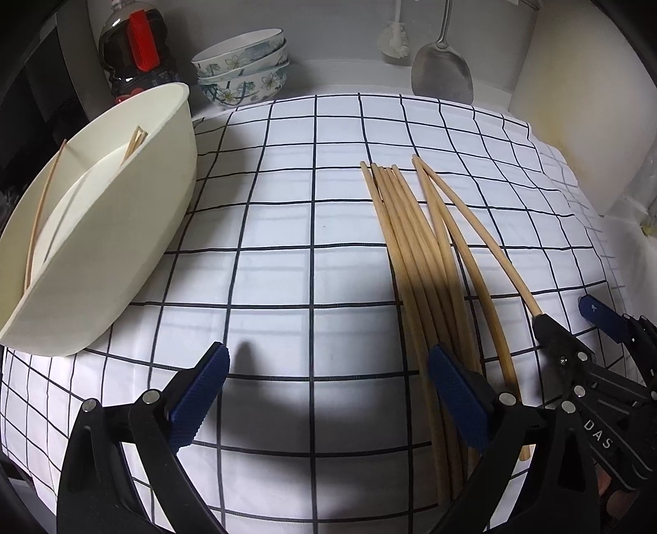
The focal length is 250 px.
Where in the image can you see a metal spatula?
(444,70)

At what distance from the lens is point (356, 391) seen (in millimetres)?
113

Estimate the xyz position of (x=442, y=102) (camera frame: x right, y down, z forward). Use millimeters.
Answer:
(133, -202, 222)

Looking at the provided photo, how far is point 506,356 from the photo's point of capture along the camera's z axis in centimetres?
11.4

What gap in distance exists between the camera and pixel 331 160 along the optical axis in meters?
0.20

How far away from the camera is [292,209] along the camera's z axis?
0.17 meters

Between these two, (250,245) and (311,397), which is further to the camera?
(250,245)

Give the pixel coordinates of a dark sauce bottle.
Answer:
[136, 49]

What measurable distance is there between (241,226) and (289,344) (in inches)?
3.42

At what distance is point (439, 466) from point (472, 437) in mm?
50

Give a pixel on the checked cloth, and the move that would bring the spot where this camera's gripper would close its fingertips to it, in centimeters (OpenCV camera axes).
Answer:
[288,230], offset (-2.6, -6.3, 3.0)

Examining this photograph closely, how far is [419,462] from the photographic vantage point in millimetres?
93

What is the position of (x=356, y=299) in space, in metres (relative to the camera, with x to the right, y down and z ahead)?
(0.015, 0.014, 0.137)

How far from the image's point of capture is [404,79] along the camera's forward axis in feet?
0.97

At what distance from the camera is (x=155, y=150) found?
0.319ft

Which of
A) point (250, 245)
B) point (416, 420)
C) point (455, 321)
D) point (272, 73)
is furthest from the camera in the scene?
point (272, 73)

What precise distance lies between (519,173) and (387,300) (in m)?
0.23

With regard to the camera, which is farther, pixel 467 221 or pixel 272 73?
pixel 272 73

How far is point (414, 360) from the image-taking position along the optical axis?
11.9cm

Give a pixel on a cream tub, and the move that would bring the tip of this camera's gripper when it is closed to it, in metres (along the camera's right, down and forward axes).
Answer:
(123, 247), offset (-0.108, -0.049, -0.030)

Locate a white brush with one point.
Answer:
(396, 41)

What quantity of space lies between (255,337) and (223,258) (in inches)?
2.23
